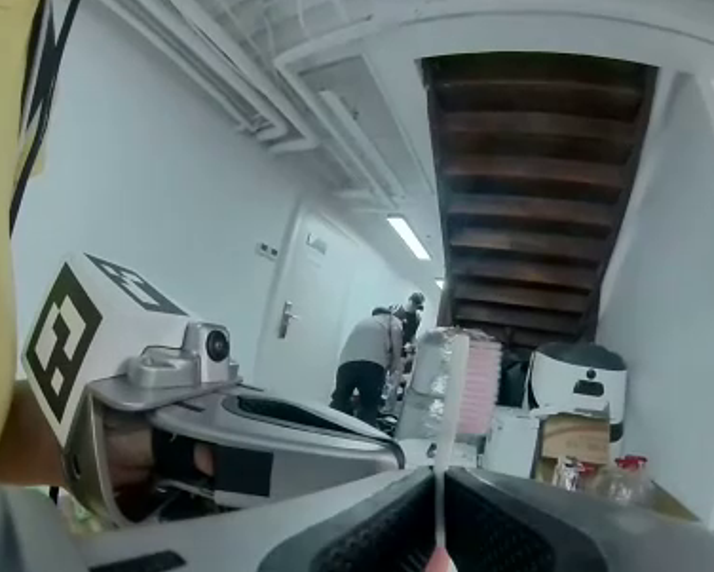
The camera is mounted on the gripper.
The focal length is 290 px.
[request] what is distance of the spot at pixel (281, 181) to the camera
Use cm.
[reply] 260.6 cm.
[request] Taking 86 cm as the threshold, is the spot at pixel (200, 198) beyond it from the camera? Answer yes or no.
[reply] Yes.
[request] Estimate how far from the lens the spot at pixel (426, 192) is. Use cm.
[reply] 288.3 cm.
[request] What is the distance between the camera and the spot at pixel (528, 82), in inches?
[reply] 49.2 in.
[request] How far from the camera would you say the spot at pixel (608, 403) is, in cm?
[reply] 92.3 cm.
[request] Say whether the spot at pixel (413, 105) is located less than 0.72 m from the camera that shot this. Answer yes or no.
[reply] No.
